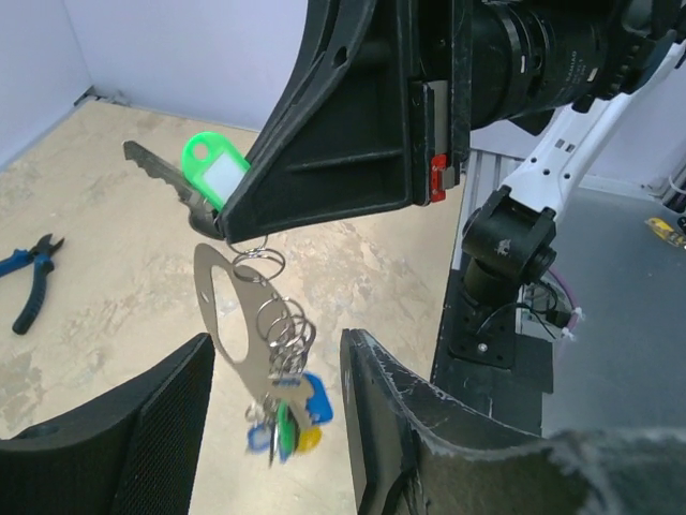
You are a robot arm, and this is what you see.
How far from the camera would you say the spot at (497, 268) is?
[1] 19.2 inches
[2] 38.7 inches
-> 1
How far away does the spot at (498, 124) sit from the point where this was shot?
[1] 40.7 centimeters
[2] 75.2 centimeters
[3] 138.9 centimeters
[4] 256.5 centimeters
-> 2
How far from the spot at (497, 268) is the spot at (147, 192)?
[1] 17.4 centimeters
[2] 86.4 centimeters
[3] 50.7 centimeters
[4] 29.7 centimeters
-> 3
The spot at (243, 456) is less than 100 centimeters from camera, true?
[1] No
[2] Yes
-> 2
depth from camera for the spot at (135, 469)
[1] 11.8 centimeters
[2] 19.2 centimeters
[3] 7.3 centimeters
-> 3
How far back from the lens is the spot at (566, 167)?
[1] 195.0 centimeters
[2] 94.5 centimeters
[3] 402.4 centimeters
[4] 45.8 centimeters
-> 4
